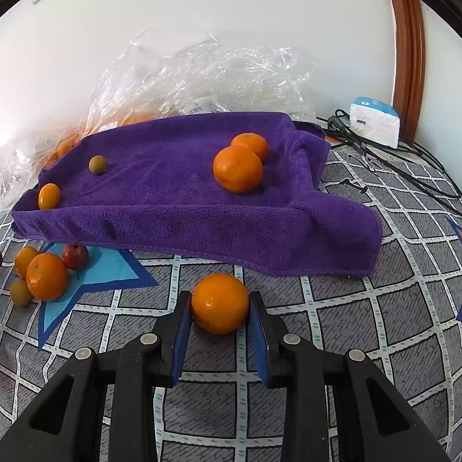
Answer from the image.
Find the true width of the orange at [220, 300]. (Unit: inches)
1.1
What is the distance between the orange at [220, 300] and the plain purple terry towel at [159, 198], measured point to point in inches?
5.1
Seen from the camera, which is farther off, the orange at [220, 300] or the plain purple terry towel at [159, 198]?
plain purple terry towel
